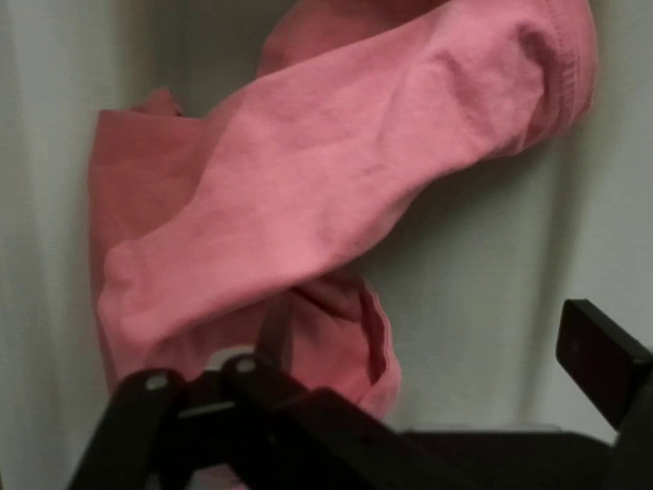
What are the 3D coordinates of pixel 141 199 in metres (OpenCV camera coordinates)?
(-0.078, -0.019, 0.211)

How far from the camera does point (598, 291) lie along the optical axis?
0.783 feet

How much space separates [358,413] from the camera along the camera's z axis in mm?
91

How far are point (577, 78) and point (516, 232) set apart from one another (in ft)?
0.31

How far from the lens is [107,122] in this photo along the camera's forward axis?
0.707 feet

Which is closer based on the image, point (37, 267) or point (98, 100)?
point (37, 267)

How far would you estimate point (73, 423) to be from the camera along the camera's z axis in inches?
8.37

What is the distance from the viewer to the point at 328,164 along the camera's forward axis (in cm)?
18.6

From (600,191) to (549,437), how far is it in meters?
0.18

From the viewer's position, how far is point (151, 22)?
23.1 centimetres

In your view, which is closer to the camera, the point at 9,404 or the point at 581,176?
the point at 9,404

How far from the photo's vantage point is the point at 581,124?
24.4 centimetres

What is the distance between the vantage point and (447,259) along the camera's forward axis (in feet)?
0.88

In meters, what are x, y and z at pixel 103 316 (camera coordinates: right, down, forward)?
(-0.080, 0.026, 0.182)

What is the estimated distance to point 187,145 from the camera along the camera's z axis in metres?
0.22

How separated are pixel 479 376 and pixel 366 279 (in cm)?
8.9

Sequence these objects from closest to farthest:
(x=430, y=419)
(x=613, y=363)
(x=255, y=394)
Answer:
(x=255, y=394), (x=613, y=363), (x=430, y=419)

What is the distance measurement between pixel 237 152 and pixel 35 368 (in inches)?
4.44

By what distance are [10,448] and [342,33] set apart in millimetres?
210

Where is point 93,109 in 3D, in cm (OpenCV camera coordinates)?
(-9.8, -5.7, 21.1)

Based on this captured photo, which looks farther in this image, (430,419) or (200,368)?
(430,419)

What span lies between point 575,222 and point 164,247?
0.658ft

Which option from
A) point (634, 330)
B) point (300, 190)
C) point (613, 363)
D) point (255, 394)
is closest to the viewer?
point (255, 394)
